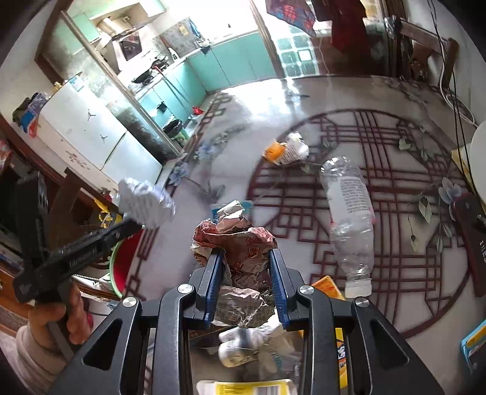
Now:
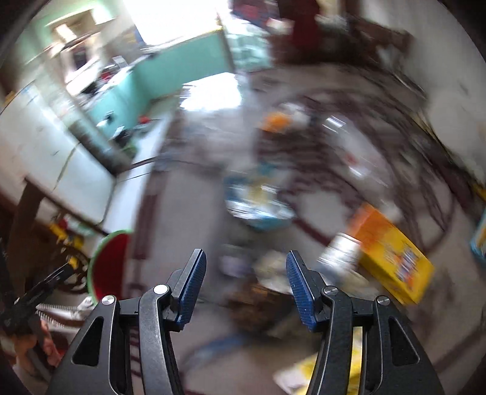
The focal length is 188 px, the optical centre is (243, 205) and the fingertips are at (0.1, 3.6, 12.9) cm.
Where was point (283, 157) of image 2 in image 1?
[275, 193]
